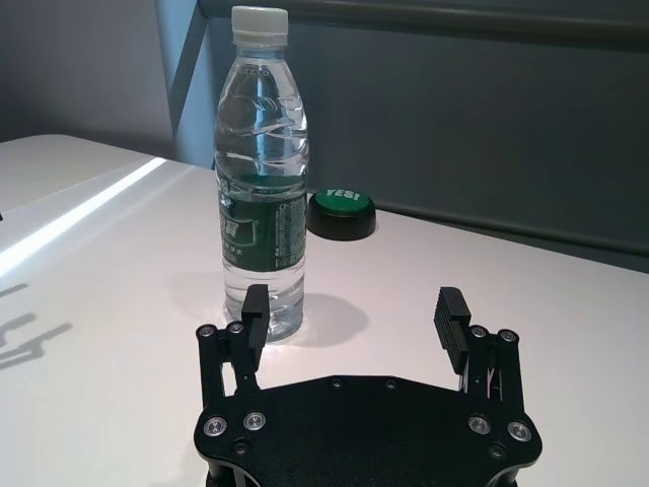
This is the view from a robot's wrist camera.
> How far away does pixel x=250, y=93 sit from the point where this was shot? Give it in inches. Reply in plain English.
Estimated at 8.9 inches.
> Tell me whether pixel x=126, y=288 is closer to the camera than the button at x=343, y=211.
yes
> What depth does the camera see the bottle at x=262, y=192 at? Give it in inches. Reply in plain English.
About 9.8 inches from the camera.
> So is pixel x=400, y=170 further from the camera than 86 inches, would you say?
no
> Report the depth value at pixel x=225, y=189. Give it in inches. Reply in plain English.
10.0 inches from the camera.
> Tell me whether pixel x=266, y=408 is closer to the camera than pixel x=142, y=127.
yes
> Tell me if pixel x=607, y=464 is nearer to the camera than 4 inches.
no
